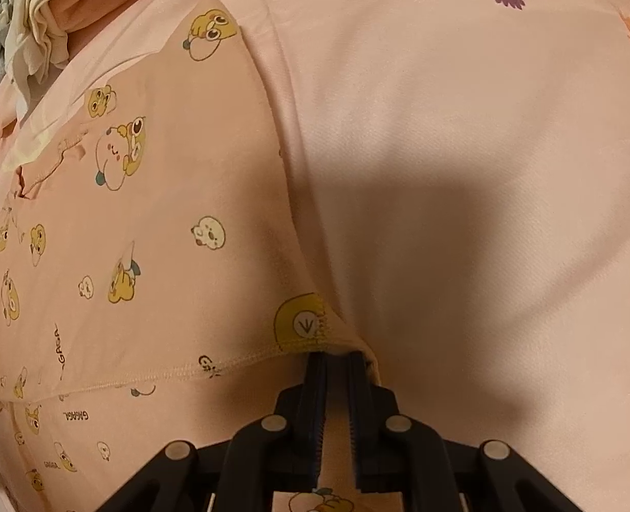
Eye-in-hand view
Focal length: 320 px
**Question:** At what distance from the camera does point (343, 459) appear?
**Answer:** 3.7 in

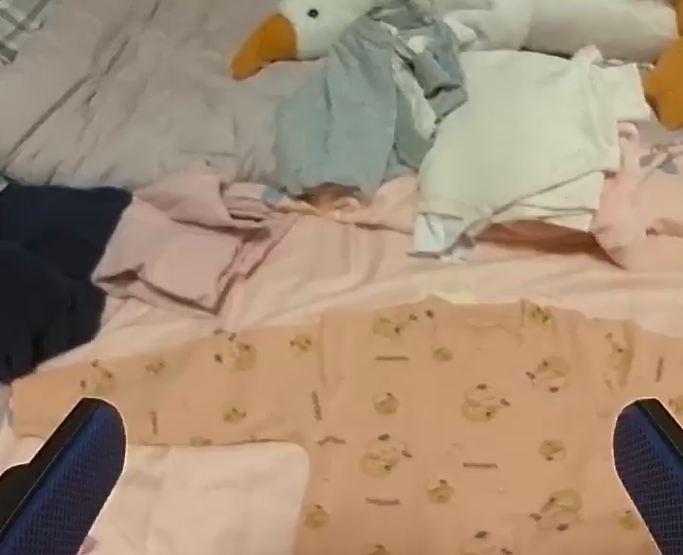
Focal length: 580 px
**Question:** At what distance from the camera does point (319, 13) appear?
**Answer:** 31.4 in

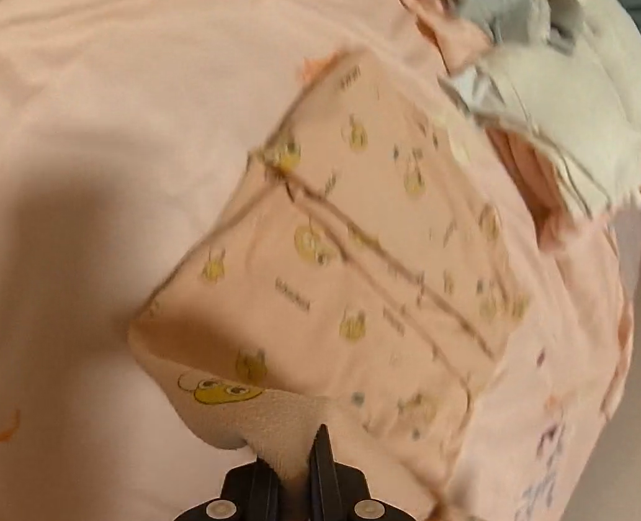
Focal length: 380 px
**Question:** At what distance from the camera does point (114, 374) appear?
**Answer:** 6.4 in

